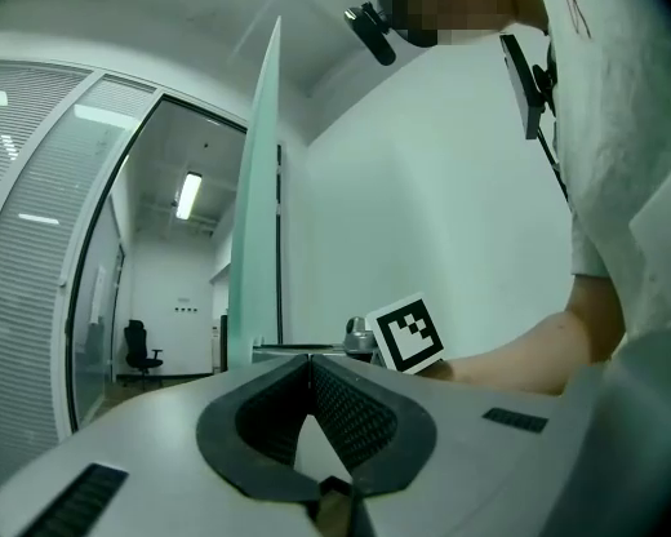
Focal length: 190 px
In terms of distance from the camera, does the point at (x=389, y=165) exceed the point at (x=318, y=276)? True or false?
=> false
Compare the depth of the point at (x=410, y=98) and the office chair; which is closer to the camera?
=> the point at (x=410, y=98)
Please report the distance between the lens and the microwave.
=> not in view
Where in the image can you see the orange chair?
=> no orange chair visible
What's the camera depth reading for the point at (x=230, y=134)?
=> around 7.1 feet
